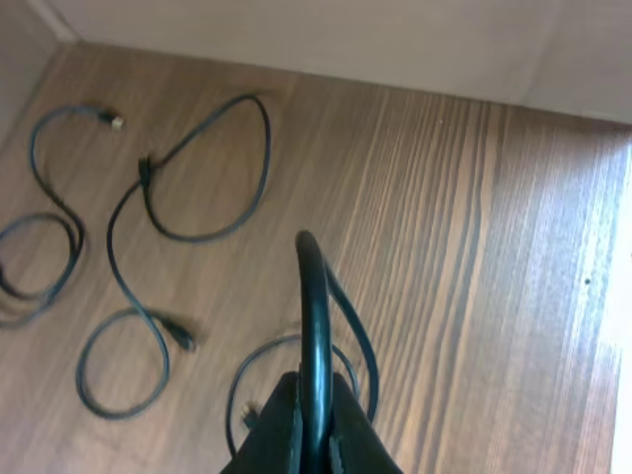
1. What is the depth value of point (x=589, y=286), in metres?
Approximately 0.425 metres
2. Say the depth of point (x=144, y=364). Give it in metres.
Approximately 0.469 metres
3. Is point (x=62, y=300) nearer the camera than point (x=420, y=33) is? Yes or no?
No
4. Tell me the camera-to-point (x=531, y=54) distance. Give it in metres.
Approximately 0.423 metres
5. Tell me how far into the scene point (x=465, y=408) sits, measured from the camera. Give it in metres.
Approximately 0.407 metres
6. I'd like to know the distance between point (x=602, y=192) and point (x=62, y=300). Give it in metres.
Approximately 0.627 metres
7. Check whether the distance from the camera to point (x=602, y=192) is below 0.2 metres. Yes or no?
No
